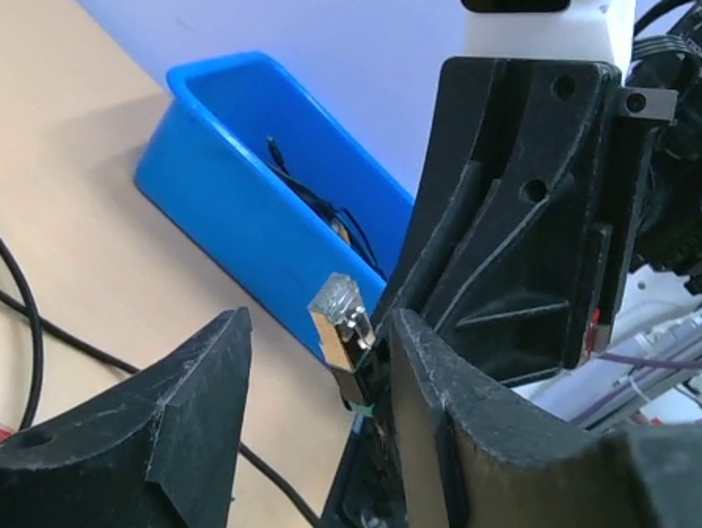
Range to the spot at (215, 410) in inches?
4.1 inches.
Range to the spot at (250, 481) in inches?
19.0 inches.
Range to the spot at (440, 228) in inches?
7.6 inches.
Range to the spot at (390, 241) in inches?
33.3 inches.
